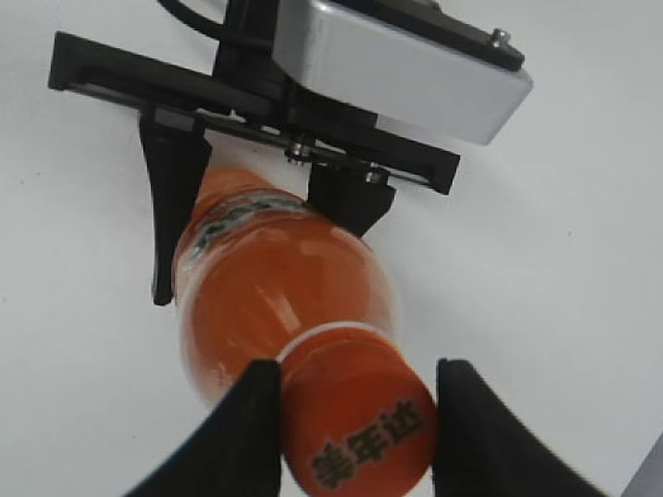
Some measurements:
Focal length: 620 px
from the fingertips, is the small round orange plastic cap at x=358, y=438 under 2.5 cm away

Yes

